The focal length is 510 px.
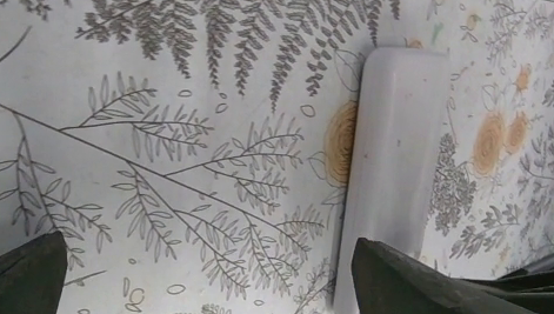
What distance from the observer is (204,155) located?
0.589ft

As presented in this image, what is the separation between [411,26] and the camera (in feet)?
0.84

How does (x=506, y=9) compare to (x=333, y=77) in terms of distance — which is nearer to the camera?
(x=333, y=77)

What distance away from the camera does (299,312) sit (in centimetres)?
23.9

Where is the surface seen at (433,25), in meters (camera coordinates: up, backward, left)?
(0.066, -0.269, -0.078)

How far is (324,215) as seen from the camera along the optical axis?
23.6 centimetres

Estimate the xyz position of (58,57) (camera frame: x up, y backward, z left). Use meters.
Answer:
(0.028, -0.136, 0.061)

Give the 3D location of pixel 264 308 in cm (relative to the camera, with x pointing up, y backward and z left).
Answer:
(-6.7, -22.0, 0.6)

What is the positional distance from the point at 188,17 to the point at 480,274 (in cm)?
31.3

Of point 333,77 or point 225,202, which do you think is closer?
point 225,202

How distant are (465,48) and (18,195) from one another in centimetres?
24.9

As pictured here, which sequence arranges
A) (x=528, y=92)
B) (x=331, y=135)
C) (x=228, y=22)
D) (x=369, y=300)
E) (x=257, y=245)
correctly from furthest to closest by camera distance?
1. (x=528, y=92)
2. (x=331, y=135)
3. (x=257, y=245)
4. (x=228, y=22)
5. (x=369, y=300)

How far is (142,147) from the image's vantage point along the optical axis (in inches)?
6.33

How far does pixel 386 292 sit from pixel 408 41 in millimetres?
162

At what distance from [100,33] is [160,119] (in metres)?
0.03

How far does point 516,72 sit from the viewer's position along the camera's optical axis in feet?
1.16

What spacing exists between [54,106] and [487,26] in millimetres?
258

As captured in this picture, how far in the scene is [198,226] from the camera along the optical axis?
184 millimetres

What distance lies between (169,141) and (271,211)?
0.06 m

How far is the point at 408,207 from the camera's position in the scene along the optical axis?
9.92 inches

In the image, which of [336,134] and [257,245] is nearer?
[257,245]

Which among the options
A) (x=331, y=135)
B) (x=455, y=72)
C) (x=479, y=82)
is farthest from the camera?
(x=479, y=82)

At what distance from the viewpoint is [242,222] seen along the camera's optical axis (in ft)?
0.66
